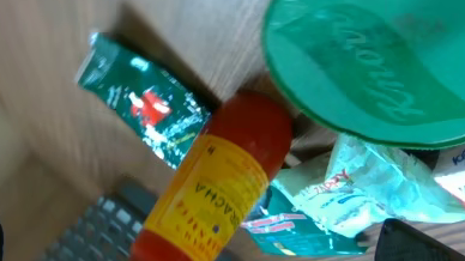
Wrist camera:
(1) Imagine someone sliding the bottle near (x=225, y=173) over to the green ribbed lid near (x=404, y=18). Right or left, in the image?
Solution: Right.
(2) Seen from the camera, does the bottle appear closer or farther than the green ribbed lid?
Solution: Farther.
(3) To steer the gripper away from the green ribbed lid, which vertical direction in the image is correct?
Solution: Down.
